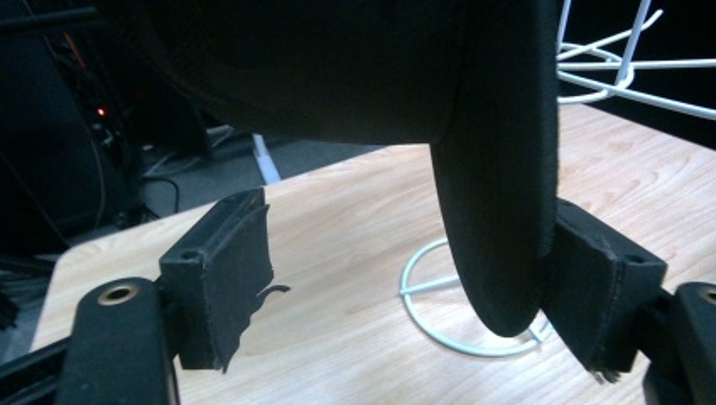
How far away does the point at (196, 122) sit from the point where this was shot? I need it in millimetres. -> about 1603 millimeters
which one is more distant the point at (341, 340) or the point at (134, 370) -> the point at (341, 340)
The point at (26, 216) closer than the point at (316, 343)? True or false? -> false
Tell me the distance from the camera to the point at (230, 319). I need it in millimetres. -> about 79 millimeters
what is distance of the point at (41, 329) to the camera
I need it in millimetres. -> about 334 millimeters
